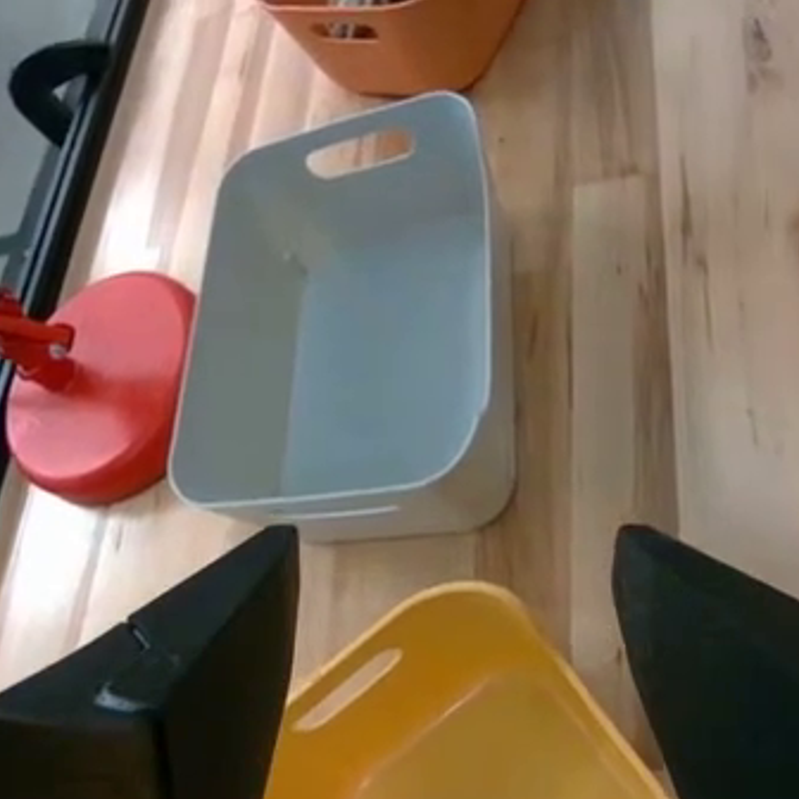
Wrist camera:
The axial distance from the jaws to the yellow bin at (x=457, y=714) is 162 mm.
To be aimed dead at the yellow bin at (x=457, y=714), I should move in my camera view down.
